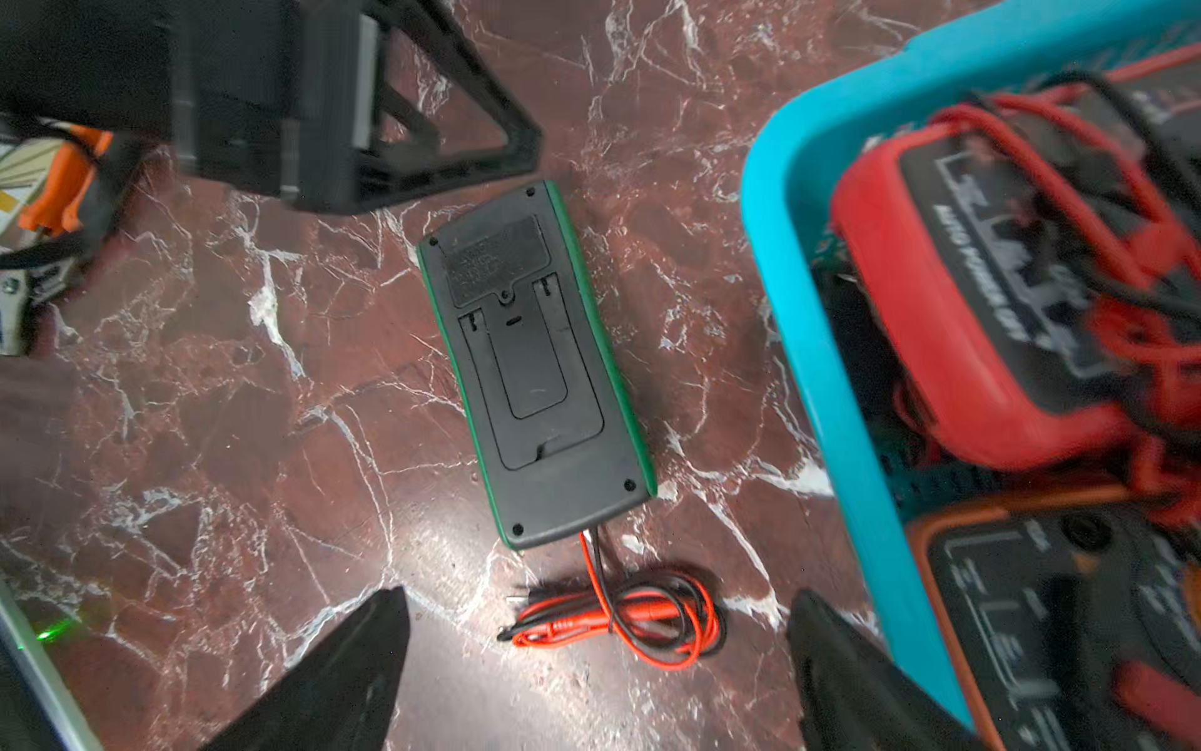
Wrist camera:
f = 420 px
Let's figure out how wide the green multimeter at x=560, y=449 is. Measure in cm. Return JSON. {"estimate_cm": 7.8}
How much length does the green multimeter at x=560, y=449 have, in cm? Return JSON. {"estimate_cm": 16.5}
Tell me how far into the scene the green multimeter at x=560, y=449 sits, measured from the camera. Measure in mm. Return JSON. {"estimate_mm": 199}
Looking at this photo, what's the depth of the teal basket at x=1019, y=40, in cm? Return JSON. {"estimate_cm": 12.7}
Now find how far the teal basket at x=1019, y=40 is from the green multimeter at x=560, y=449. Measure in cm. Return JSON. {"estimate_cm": 20.6}
